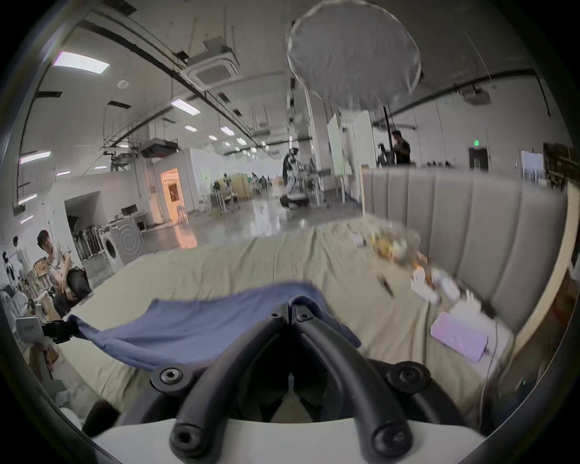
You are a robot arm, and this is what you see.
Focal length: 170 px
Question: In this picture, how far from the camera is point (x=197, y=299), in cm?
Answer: 50.8

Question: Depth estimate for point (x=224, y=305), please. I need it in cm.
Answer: 47.4

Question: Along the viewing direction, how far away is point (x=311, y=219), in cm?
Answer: 273.8

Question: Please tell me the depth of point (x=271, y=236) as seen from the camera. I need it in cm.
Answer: 96.0

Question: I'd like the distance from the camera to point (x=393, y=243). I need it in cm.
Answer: 54.4

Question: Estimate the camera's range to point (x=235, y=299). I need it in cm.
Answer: 49.4

